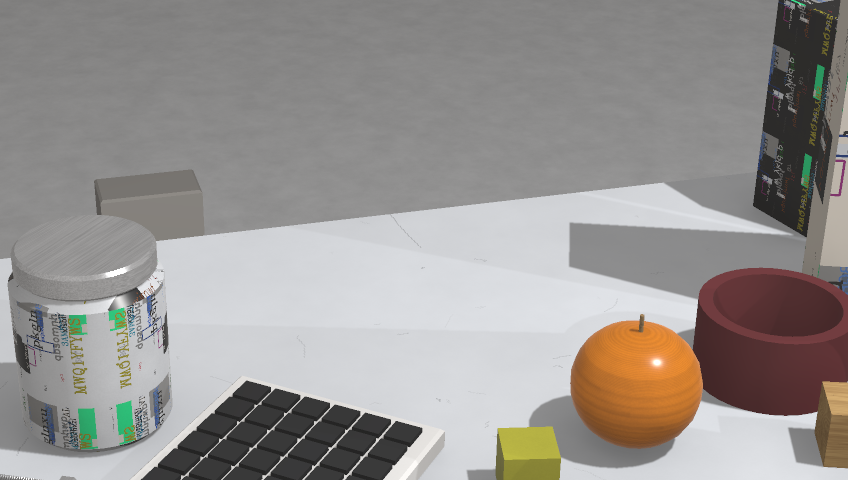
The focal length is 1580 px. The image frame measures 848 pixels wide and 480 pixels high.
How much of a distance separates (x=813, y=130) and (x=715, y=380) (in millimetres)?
249

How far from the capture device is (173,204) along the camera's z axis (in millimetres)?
2509

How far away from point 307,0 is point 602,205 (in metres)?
3.002

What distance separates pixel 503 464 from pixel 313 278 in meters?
0.275

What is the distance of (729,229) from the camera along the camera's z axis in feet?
3.710

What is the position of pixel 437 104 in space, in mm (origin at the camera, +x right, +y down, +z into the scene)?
(30, -296, 3449)

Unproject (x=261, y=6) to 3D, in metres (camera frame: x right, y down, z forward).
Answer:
(-0.415, -0.596, 4.024)

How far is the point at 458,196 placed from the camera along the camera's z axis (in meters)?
3.029

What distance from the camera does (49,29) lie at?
383.8 centimetres

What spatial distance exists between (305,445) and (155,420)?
3.57 inches

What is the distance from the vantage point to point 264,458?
0.836 m

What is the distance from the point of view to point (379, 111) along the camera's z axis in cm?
340.6

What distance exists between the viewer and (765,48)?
150.06 inches

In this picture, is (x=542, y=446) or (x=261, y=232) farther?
(x=261, y=232)

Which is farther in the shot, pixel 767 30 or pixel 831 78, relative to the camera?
pixel 767 30

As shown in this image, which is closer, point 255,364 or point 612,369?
point 612,369

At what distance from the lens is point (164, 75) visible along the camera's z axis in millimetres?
3575

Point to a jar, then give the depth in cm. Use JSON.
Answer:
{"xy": [90, 332], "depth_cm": 82.7}
